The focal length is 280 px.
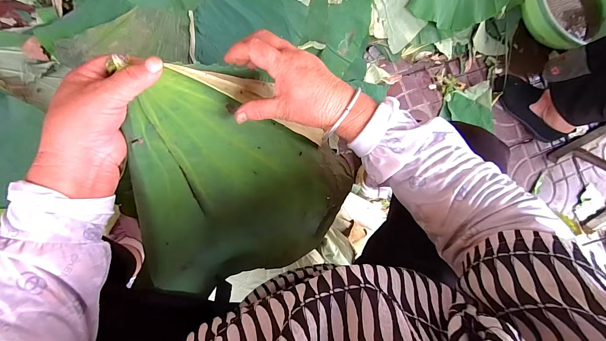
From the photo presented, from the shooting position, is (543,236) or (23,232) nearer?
(23,232)

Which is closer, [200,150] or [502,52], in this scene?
[200,150]

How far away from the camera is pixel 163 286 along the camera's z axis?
33.1cm

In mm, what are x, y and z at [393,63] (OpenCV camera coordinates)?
(260, -307, 801)

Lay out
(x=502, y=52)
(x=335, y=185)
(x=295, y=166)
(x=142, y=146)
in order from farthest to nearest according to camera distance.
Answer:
(x=502, y=52)
(x=335, y=185)
(x=295, y=166)
(x=142, y=146)

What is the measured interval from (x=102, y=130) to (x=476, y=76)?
0.951 m

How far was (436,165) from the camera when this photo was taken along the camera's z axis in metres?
0.265

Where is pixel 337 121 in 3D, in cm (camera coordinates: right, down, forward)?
(3.5, -4.9, 27.6)

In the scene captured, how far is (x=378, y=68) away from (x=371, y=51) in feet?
0.172

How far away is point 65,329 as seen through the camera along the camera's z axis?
0.710 ft

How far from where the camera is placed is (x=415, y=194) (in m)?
0.286

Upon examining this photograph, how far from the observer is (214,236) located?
0.359 meters

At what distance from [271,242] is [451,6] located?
2.682 ft

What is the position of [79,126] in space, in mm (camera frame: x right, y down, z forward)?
(-174, -34, 217)

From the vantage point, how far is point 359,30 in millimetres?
742

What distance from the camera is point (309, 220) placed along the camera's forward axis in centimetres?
38.7

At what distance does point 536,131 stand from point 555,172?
0.484 ft

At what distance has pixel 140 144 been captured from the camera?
264mm

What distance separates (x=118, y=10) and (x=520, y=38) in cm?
113.9

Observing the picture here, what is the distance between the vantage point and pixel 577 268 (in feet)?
0.645

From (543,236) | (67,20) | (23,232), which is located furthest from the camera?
(67,20)

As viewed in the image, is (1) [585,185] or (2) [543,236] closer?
(2) [543,236]

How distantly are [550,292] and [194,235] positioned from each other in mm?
333
